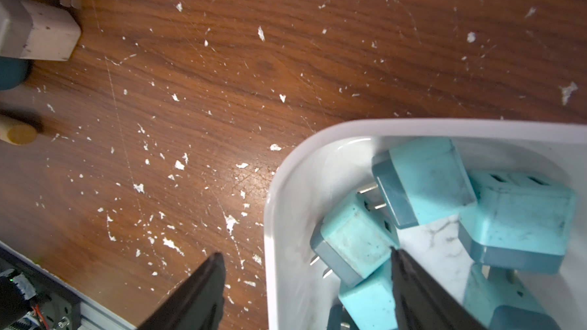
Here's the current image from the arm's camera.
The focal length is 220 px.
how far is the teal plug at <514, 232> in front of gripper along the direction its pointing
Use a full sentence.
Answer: Projected onto the approach axis, the distance from the fingertips to the teal plug at <514, 232> comes to 21 mm.
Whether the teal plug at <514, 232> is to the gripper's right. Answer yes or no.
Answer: yes
